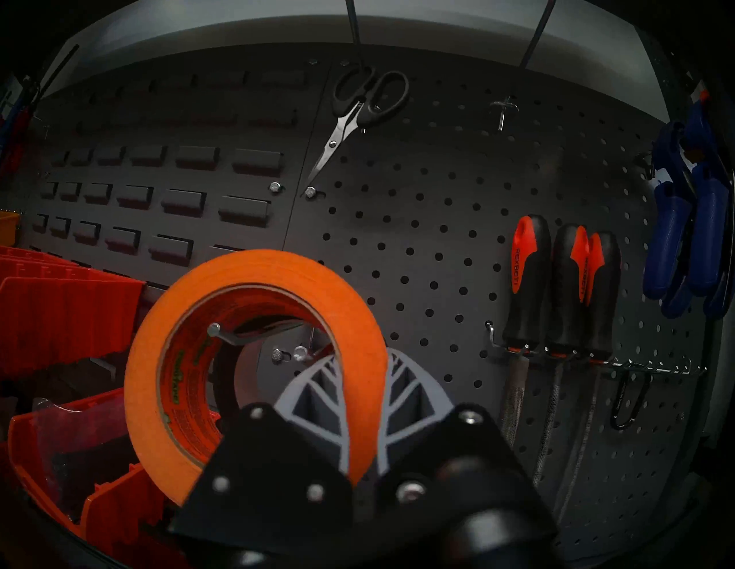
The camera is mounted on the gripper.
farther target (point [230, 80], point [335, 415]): Point [230, 80]
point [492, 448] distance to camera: 6.3 cm
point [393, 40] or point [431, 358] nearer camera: Point [431, 358]
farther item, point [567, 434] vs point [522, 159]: Point [522, 159]
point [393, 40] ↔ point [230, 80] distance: 27.6 cm
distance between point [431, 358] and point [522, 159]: 20.1 cm
